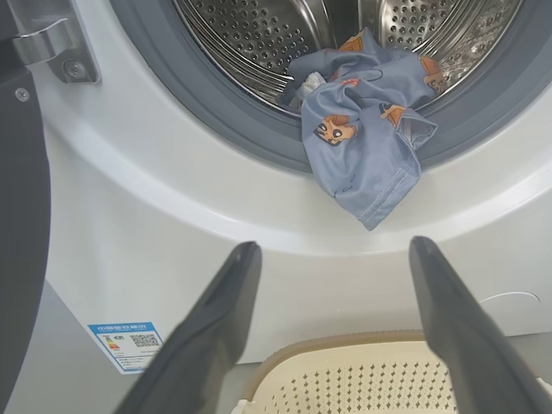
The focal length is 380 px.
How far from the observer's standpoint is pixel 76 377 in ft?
1.761

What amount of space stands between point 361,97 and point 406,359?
27.9 cm

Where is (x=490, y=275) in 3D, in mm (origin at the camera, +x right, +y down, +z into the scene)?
(234, 77, 391)

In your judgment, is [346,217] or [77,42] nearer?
[77,42]

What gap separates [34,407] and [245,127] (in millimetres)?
459

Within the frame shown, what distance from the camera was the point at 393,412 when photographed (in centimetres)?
45.4

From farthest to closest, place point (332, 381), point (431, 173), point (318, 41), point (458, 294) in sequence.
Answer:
point (318, 41)
point (332, 381)
point (431, 173)
point (458, 294)

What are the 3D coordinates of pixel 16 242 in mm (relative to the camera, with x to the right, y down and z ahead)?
(-146, 20, 242)

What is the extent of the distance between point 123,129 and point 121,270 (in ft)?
0.470

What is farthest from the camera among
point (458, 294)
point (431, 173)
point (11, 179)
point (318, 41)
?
point (318, 41)

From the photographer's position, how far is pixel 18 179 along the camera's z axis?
236 millimetres

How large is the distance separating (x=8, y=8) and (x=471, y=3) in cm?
59.2

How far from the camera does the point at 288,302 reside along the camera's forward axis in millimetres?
421

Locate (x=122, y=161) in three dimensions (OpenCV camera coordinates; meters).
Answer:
(-0.118, -0.036, 0.318)

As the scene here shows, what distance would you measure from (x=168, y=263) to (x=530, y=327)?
0.464 metres

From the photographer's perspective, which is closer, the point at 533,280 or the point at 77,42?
the point at 77,42

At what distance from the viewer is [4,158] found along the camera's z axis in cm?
22.4

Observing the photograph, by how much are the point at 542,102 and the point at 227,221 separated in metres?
0.289

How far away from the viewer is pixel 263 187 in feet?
1.115

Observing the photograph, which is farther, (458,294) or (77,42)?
(77,42)

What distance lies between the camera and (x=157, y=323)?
0.441 metres

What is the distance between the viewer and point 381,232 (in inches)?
14.34

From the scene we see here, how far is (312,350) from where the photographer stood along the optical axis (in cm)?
39.2
